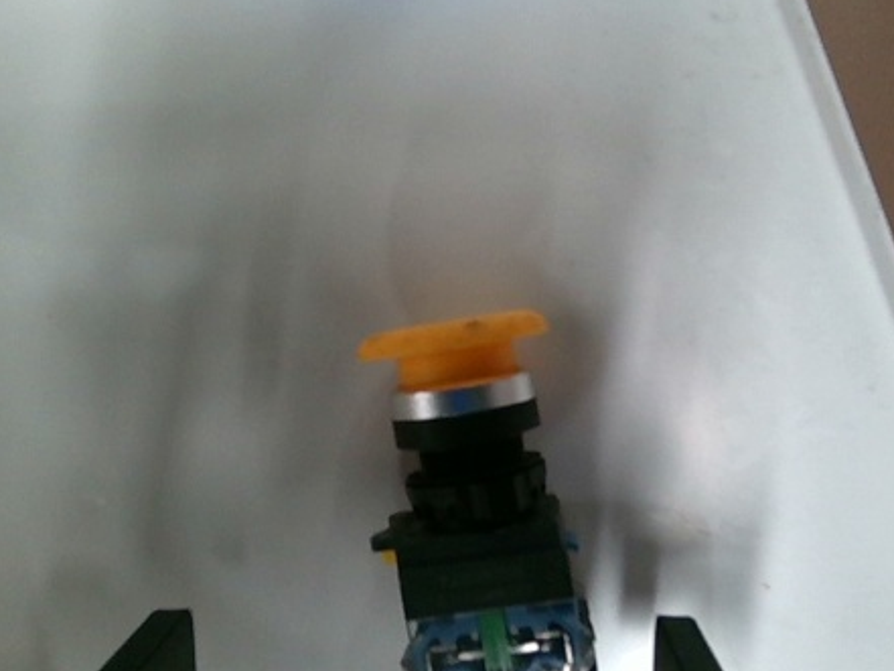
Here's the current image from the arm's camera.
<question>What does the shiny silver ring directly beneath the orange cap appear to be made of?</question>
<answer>The ring appears to be made of metal.</answer>
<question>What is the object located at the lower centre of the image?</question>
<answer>It is a push-button switch with an orange mushroom-shaped head.</answer>
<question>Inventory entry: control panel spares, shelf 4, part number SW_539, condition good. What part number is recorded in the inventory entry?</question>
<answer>The recorded part number is SW_539.</answer>
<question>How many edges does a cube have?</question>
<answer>Twelve edges</answer>
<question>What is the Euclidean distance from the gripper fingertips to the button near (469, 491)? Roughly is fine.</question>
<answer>My estimate: 38 mm.</answer>
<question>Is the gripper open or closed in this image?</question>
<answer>The gripper is open, with its two fingers spread apart.</answer>
